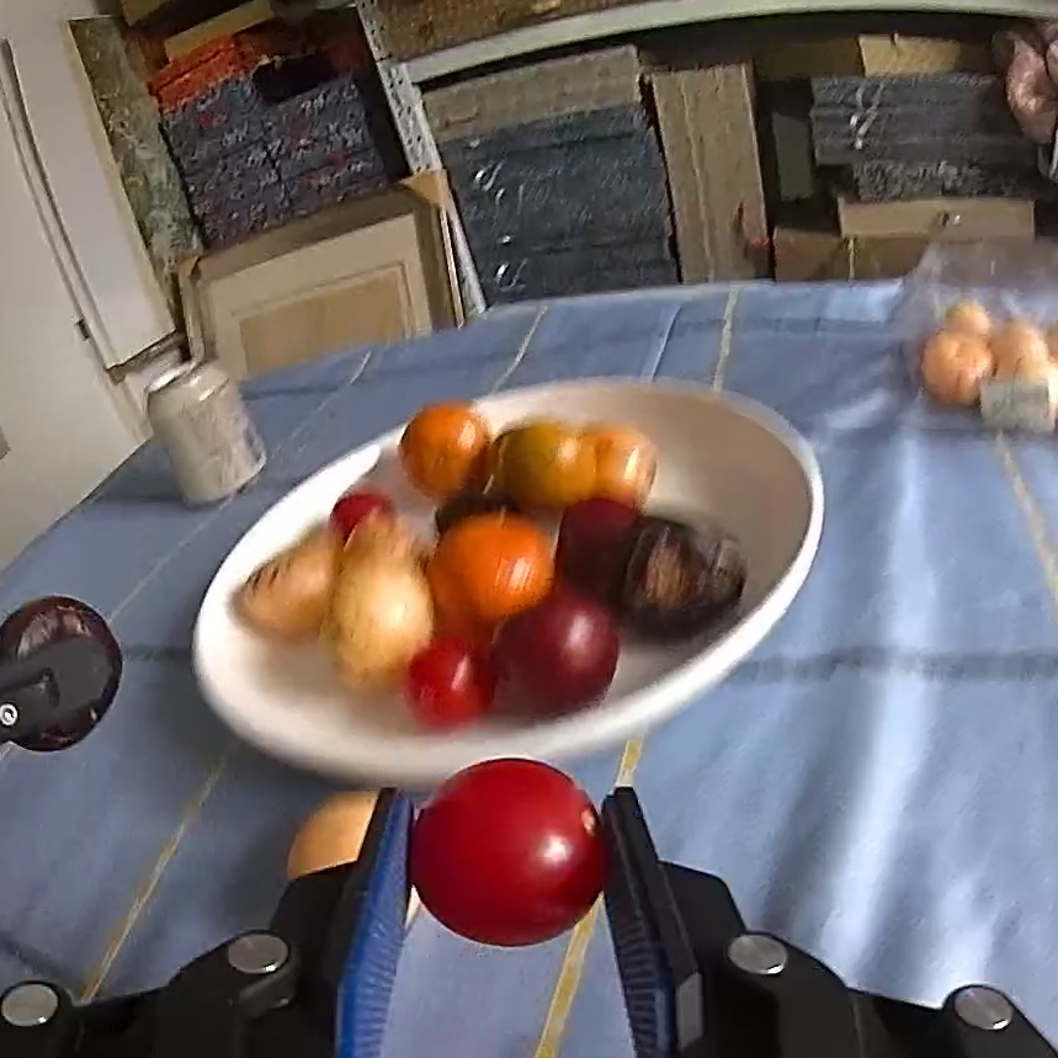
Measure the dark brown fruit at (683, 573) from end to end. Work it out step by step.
True size ≈ 3.8 cm
Edge pixels: (667, 638), (695, 527)
Apparent size = √((695 - 667)² + (638 - 527)²) = 114 px
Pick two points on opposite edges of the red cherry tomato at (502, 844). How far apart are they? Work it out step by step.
True size ≈ 3.0 cm
Edge pixels: (486, 761), (523, 945)
Apparent size = √((523 - 486)² + (945 - 761)²) = 188 px
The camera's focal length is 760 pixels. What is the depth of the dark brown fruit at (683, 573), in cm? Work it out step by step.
Depth = focal length × true size / apparent size = 760 × 3.8 / 114 = 25.3 cm
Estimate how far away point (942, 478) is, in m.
0.300
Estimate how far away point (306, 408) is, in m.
0.591
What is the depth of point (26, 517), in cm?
125.1
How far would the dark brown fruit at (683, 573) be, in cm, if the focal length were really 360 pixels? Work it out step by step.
Depth = focal length × true size / apparent size = 360 × 3.8 / 114 = 12.0 cm
